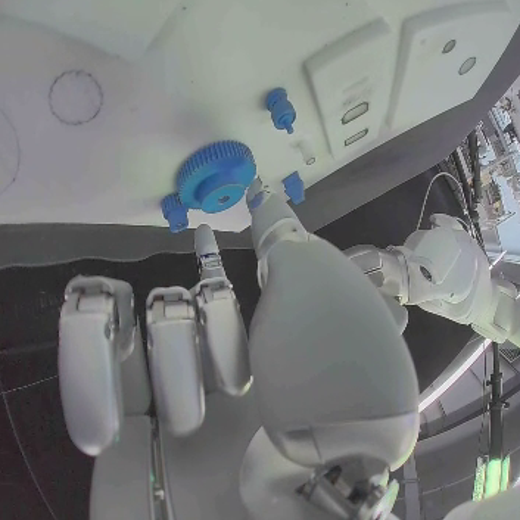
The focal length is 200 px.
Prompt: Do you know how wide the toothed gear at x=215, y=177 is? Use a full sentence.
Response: The span of the toothed gear at x=215, y=177 from edge to edge is 5.5 centimetres.

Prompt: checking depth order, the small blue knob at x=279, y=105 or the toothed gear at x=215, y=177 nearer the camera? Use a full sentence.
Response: Of the small blue knob at x=279, y=105 and the toothed gear at x=215, y=177, nearest the camera position is the small blue knob.

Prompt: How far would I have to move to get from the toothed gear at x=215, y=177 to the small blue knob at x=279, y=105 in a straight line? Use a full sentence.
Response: The estimated distance from the small blue knob at x=279, y=105 to the toothed gear at x=215, y=177 is 5.5 centimetres.

